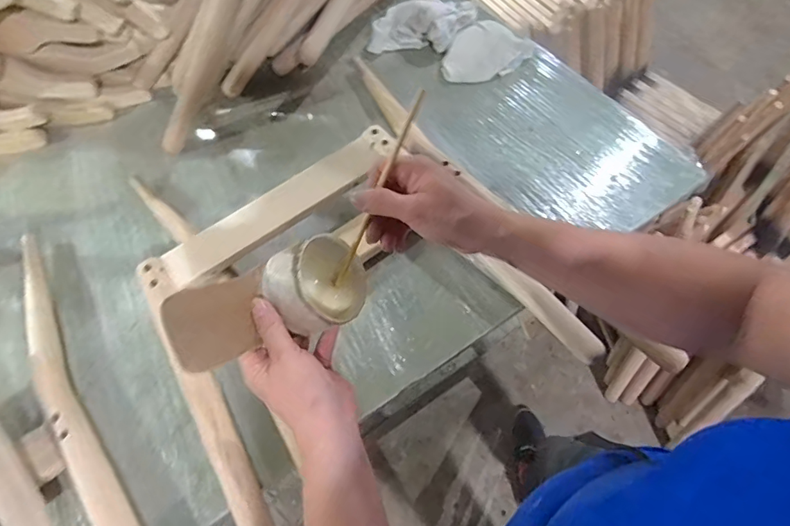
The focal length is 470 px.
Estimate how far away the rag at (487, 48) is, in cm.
83.9
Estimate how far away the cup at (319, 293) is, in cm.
42.3
